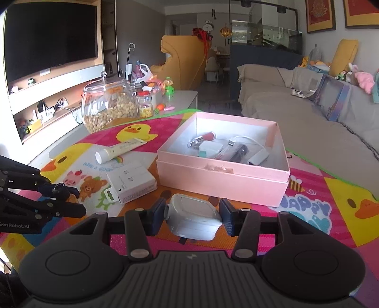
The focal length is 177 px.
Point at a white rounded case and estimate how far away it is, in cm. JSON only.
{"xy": [193, 217], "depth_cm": 11.6}
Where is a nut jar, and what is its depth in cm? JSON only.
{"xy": [108, 108], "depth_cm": 68.5}
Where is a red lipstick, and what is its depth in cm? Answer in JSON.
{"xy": [204, 138], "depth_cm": 40.0}
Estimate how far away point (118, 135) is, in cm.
46.4
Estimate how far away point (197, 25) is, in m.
4.434
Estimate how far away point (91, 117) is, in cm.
66.9
